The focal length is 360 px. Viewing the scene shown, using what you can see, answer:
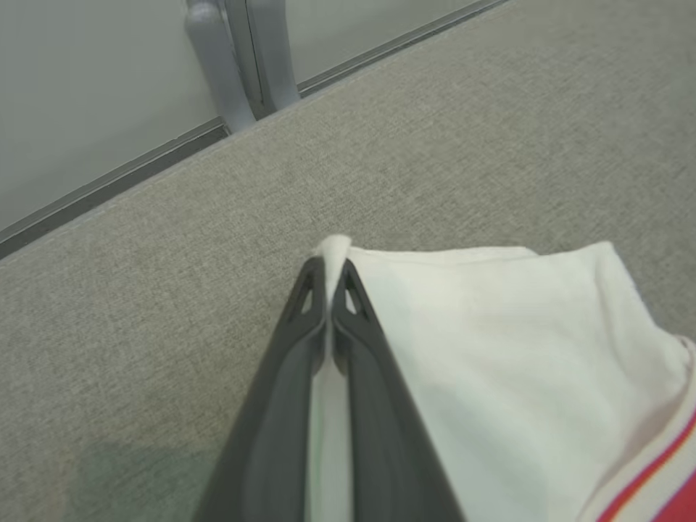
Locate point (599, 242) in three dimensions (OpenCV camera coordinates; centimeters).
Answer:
(10.1, -0.8, 14.8)

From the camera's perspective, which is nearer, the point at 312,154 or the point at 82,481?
the point at 82,481

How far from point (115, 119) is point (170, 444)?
40.3 centimetres

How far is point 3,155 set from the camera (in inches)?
12.97

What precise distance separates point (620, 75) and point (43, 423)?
300 mm

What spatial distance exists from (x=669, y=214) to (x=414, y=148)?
0.111 metres

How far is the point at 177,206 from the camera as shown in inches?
5.64

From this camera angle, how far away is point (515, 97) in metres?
0.177

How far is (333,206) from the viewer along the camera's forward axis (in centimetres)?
14.6

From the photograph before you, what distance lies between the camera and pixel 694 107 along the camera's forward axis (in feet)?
0.595

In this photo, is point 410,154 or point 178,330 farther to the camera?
point 410,154

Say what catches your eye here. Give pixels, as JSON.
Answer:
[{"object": "white sleeve", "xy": [506, 348]}]

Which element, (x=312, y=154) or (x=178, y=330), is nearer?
(x=178, y=330)

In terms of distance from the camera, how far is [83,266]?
13.1cm

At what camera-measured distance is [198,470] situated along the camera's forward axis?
0.109 meters

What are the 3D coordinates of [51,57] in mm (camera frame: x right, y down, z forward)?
(-271, -187, 284)

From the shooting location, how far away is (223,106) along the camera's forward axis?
440mm

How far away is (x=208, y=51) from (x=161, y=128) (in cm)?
11.4
